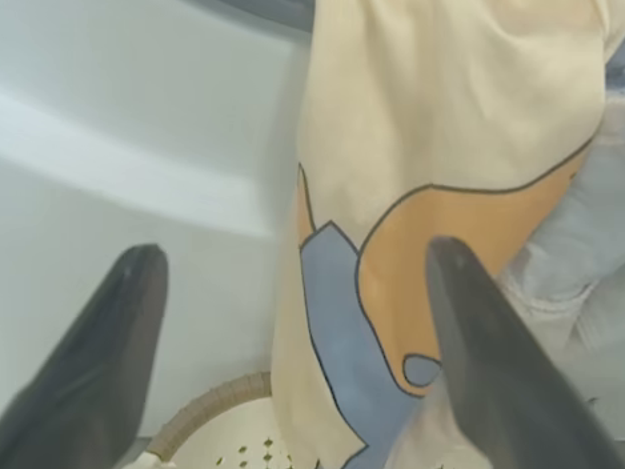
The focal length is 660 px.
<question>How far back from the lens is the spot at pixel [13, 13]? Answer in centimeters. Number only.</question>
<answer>17.2</answer>
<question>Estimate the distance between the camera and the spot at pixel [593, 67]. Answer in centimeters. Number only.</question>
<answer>16.2</answer>
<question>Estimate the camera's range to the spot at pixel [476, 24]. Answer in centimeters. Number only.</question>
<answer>16.1</answer>
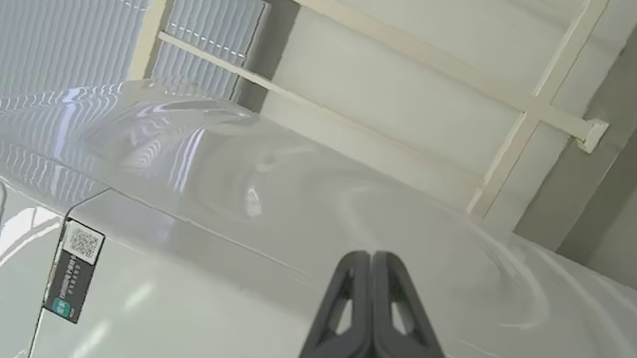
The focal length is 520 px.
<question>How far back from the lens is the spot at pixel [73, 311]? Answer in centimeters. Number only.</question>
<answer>30.2</answer>
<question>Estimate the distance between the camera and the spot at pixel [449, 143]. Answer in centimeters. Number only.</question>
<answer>110.7</answer>
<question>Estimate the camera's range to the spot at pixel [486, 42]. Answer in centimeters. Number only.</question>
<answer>104.2</answer>
